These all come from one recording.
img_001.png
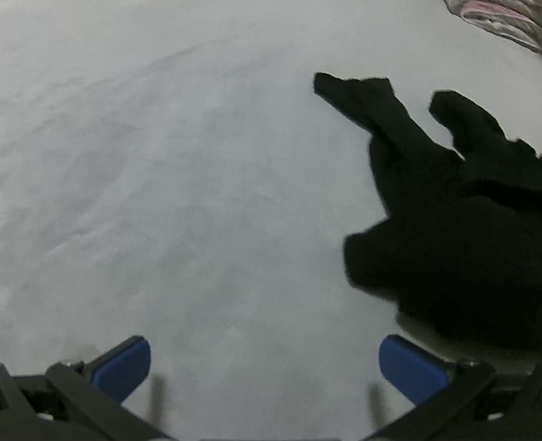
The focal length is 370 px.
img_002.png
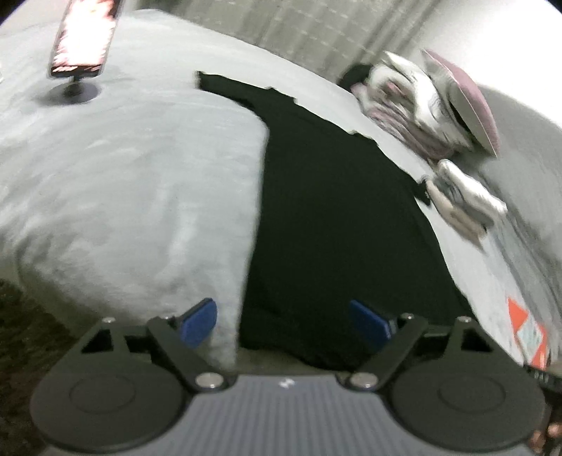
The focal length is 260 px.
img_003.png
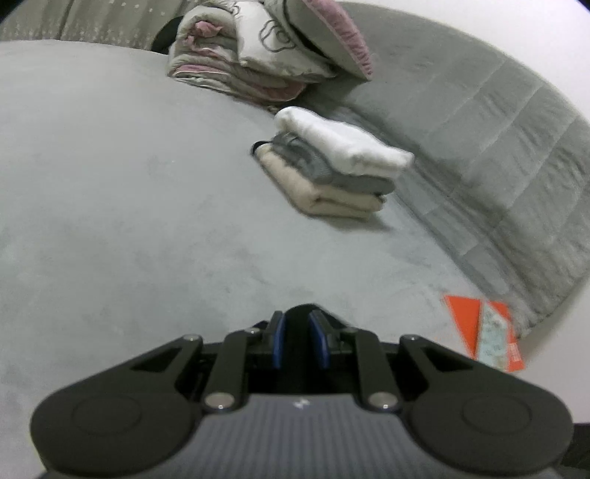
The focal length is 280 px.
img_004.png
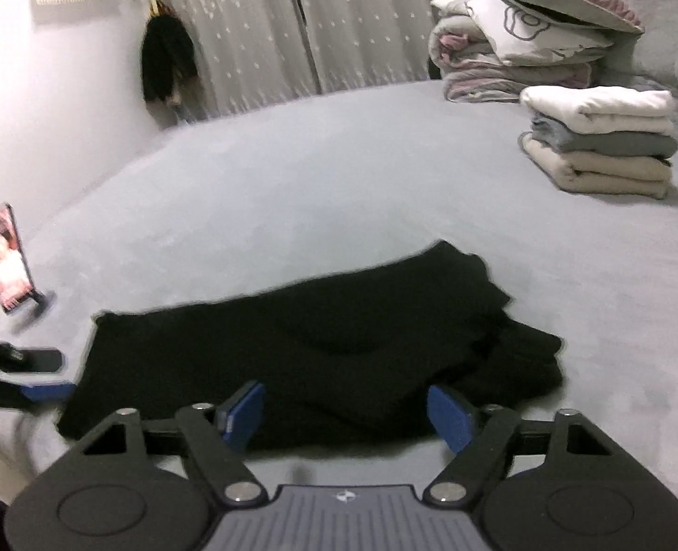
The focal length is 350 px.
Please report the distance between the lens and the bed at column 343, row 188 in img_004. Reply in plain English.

Approximately 46.1 cm.

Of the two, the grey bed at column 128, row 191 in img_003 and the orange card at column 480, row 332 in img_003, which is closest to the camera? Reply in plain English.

That's the grey bed.

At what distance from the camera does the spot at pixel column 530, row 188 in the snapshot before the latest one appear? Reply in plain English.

Approximately 48.7 cm.

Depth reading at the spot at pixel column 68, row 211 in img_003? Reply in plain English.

Maybe 17.7 cm.

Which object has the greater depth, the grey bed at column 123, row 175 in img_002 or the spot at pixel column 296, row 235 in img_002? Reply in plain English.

The spot at pixel column 296, row 235 in img_002 sits farther back.

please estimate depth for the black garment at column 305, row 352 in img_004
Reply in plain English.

It's about 21.2 cm away.

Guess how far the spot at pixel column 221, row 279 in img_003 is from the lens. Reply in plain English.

That's 22.2 cm.

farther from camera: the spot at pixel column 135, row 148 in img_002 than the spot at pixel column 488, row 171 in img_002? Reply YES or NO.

NO

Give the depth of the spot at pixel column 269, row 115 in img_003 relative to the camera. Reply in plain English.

Estimated at 81.4 cm.

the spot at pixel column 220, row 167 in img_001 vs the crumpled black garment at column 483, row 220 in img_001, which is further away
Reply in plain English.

That's the spot at pixel column 220, row 167 in img_001.

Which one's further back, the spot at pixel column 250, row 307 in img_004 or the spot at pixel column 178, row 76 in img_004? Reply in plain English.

The spot at pixel column 178, row 76 in img_004 is deeper.

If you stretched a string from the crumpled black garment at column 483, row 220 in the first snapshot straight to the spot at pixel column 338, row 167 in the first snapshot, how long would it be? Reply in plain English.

It comes to 12.2 cm.

